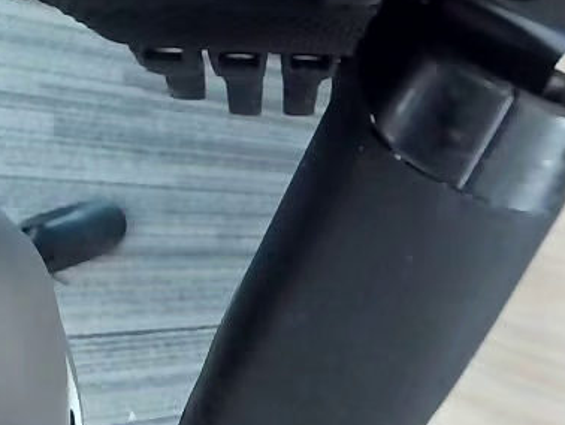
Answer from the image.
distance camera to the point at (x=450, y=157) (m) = 0.047
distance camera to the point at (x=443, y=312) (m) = 0.054
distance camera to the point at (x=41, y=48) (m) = 0.581
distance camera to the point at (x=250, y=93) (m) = 0.130
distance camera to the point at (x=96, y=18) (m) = 0.064
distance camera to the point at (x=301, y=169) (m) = 0.061
